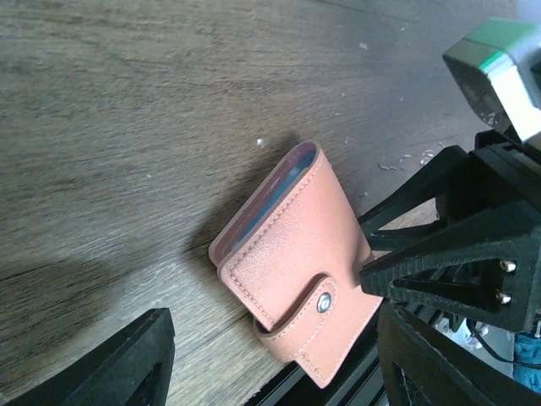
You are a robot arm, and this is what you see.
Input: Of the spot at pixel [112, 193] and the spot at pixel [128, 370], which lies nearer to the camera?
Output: spot at pixel [128, 370]
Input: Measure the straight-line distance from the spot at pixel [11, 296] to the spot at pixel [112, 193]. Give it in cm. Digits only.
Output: 3.8
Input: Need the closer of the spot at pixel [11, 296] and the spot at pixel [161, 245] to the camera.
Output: spot at pixel [11, 296]
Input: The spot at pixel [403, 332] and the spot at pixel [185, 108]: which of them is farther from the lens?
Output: spot at pixel [185, 108]
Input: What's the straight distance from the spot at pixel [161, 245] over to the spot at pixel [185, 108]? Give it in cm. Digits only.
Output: 5.0
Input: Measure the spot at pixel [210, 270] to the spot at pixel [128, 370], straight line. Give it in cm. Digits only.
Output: 6.2
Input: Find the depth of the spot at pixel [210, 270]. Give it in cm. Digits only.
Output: 13.2
